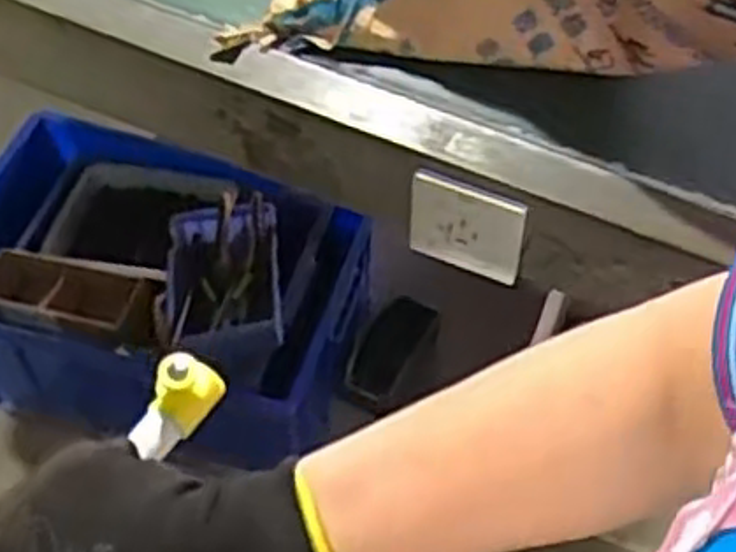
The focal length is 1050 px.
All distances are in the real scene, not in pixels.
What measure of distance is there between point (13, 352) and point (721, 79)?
1048mm

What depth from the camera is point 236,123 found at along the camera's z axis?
84.6 centimetres

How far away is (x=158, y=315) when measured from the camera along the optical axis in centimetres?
144.3

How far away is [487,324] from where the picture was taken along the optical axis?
1.796 m

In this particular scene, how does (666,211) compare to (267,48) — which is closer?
(666,211)

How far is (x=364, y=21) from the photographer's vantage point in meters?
0.823

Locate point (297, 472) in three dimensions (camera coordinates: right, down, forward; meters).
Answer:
(-0.026, 0.074, 0.409)

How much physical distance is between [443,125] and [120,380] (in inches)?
28.38

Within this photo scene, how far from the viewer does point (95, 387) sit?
1.388m

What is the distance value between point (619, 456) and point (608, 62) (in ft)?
1.657

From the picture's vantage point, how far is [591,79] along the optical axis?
2.717ft

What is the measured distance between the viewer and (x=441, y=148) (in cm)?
77.4

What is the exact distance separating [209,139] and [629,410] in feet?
1.868

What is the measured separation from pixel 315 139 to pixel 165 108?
13.6cm

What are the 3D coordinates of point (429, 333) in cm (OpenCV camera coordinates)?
(10.6, 9.5, 177.8)

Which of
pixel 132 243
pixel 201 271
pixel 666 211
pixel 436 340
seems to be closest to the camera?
pixel 666 211

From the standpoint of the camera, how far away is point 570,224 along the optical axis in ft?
2.484

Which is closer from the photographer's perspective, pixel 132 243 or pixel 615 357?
pixel 615 357

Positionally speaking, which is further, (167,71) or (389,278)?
(389,278)

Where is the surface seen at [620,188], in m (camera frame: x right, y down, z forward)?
(0.183, -0.063, 0.747)

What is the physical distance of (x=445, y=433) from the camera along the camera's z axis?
400 millimetres

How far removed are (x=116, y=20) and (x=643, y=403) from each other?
0.604m

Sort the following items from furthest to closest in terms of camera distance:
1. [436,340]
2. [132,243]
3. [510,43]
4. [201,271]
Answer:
[436,340] → [132,243] → [201,271] → [510,43]
